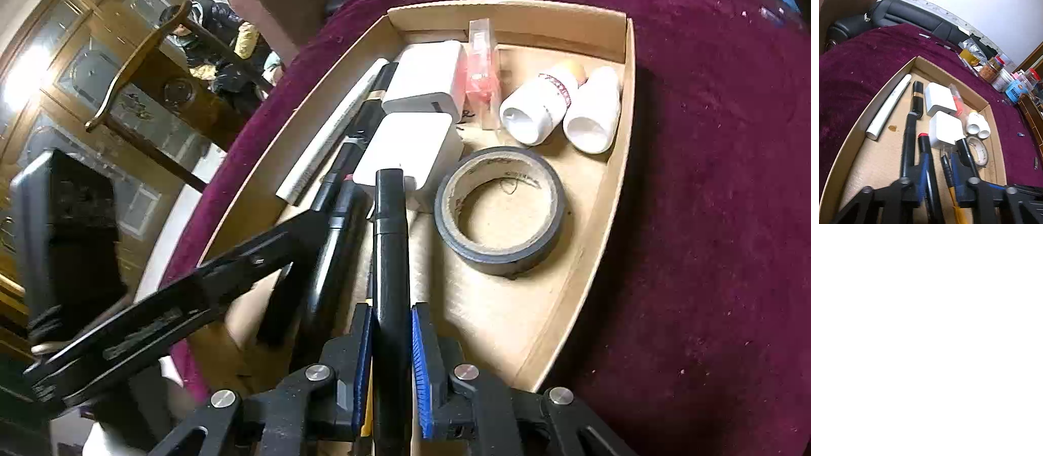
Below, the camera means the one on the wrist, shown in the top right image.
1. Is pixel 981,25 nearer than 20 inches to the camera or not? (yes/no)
no
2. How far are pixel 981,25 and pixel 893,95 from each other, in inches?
~69 inches
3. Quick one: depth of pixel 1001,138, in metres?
~0.29 metres
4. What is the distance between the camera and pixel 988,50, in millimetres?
~1416 millimetres
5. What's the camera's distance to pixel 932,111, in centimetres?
~19 centimetres
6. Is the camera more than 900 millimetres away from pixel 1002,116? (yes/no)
no
